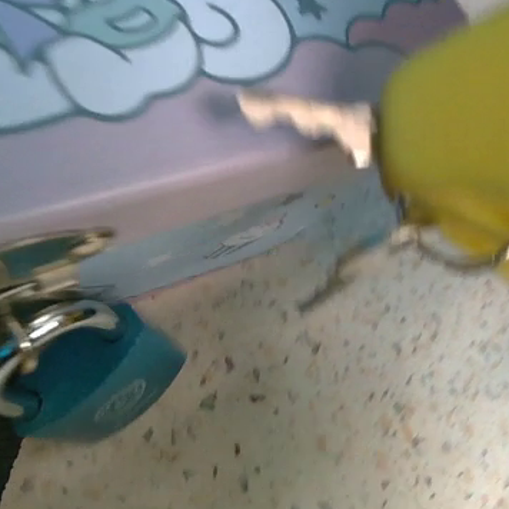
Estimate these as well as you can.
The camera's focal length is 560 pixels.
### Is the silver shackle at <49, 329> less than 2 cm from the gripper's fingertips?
No.

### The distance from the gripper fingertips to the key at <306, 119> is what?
50 mm.

